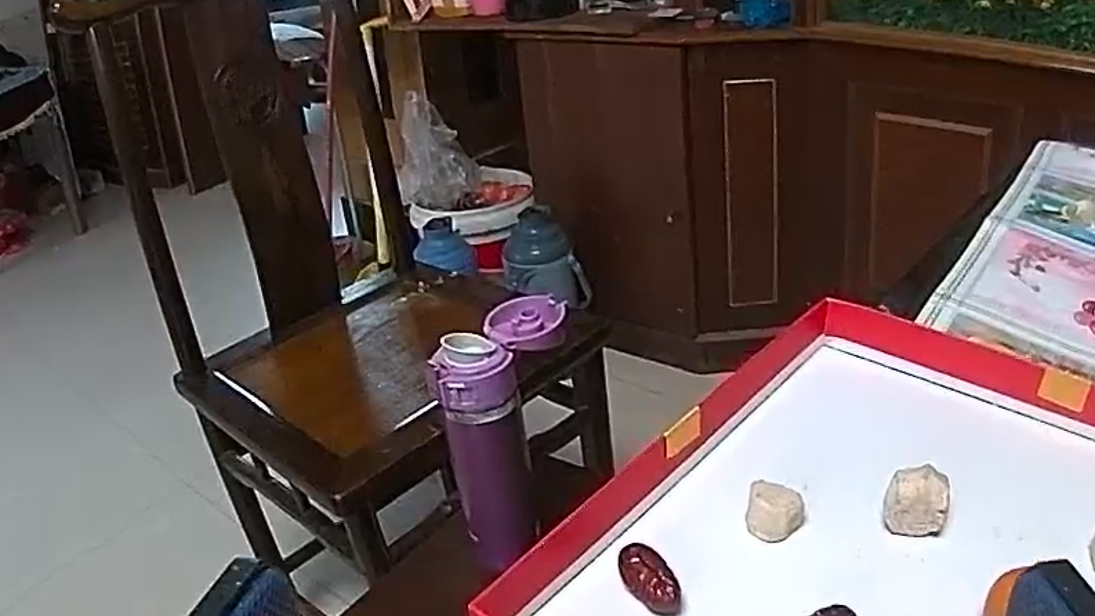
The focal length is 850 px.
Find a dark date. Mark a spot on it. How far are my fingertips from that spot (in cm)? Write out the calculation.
Where the fingertips would meet: pixel (651, 540), depth ~ 13.1 cm
Dark date: pixel (649, 582), depth ~ 29.6 cm
Ahead = object depth - fingertip depth = 29.6 - 13.1 = 16.5 cm
Right of the fingertips ~ -0.1 cm
Down from the fingertips ~ 6.0 cm
Distance = sqrt(ahead**2 + right**2 + down**2) = sqrt(16.5**2 + (-0.1)**2 + 6.0**2) = 17.6 cm
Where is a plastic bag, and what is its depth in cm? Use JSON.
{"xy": [435, 171], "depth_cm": 193.7}
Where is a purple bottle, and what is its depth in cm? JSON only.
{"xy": [472, 376], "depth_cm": 61.3}
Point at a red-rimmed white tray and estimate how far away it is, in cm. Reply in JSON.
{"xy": [856, 395], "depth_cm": 41.6}
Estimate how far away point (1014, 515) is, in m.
0.34
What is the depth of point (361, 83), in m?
1.12
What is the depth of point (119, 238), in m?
2.88
